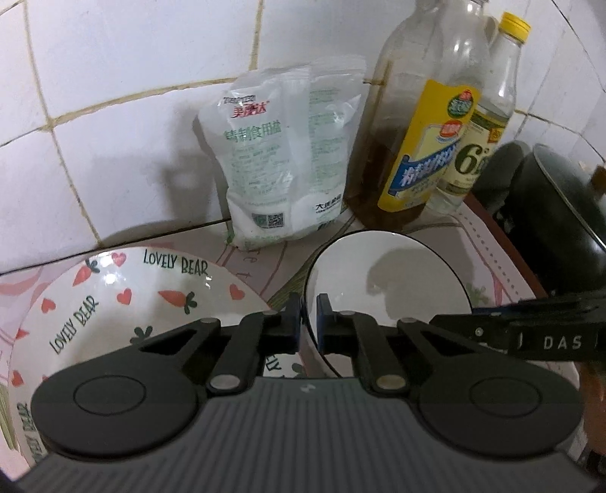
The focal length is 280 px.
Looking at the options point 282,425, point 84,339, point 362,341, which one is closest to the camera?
point 282,425

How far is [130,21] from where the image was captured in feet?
0.35

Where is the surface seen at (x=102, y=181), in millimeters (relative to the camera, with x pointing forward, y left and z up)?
(177, 158, 41)

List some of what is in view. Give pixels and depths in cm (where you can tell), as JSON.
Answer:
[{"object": "dark rounded pot", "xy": [561, 216]}, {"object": "white tiled wall", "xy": [114, 95], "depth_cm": 13.7}, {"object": "yellow cap", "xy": [515, 27]}]

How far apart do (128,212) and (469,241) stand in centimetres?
36.0

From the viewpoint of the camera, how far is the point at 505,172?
0.43m

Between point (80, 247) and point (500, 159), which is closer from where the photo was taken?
point (80, 247)

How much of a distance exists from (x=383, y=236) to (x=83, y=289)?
0.715 ft

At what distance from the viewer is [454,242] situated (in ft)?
0.96

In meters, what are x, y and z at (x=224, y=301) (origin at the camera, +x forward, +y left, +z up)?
(0.170, 0.051, -0.042)

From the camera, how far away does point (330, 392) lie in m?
0.05

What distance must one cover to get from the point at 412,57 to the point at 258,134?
0.430 ft

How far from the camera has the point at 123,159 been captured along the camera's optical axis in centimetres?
17.4

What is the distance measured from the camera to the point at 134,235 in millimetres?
229

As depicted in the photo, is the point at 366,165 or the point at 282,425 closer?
the point at 282,425

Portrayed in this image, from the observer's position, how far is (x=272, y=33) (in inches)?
6.03

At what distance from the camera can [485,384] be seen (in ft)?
0.17
